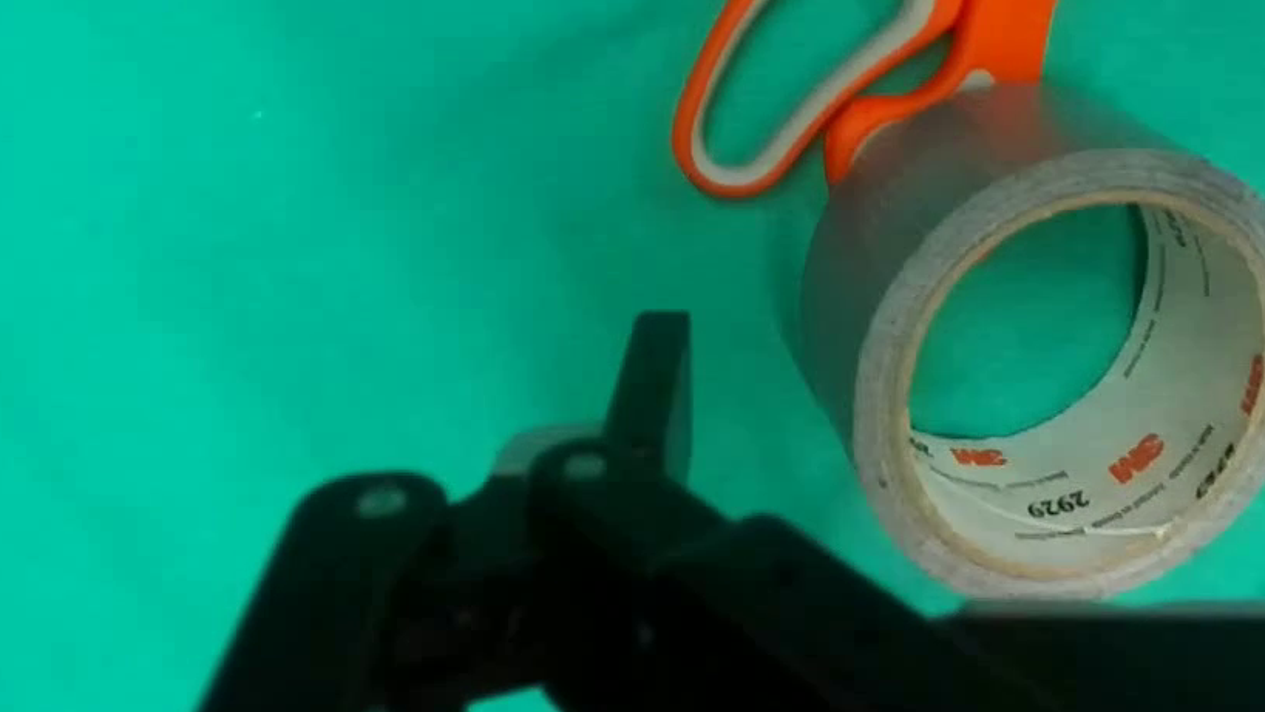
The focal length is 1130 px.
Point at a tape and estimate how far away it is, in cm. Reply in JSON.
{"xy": [1051, 511], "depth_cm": 24.3}
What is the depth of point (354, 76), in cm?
24.1
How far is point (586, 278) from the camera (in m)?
0.257
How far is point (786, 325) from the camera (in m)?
0.265
